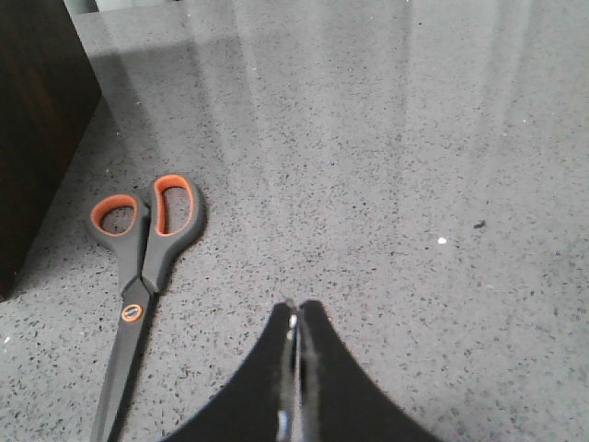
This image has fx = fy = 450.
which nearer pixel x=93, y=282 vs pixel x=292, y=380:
pixel x=292, y=380
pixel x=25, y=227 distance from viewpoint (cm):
29.8
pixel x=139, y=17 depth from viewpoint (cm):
60.8
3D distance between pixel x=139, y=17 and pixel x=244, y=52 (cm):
20.7
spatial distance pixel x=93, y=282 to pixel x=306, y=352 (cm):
22.7
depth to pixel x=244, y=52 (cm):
49.8
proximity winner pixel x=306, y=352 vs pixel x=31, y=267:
pixel x=306, y=352
